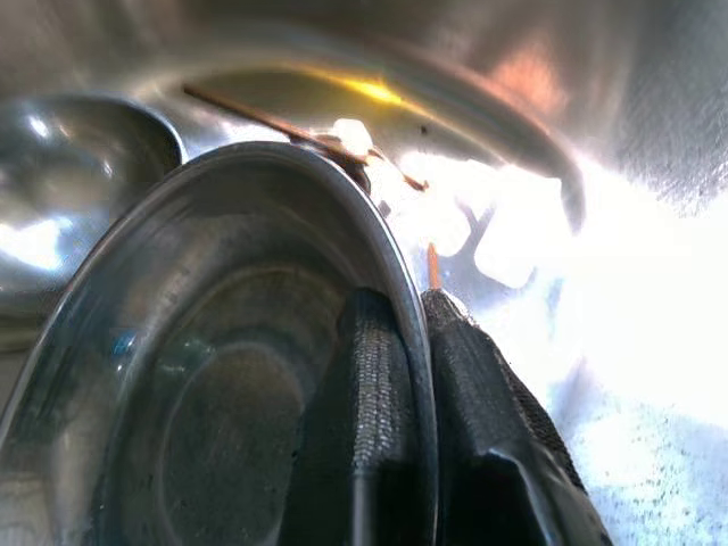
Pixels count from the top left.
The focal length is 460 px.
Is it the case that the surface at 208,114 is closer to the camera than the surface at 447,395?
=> No.
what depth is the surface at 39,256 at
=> I'd say 27.4 cm.
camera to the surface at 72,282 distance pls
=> 16.5 cm from the camera.
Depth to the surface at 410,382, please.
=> Around 7.0 cm.
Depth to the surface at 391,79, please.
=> It's about 43.3 cm away.
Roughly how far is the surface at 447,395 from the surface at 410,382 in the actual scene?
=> 0.6 cm or so.
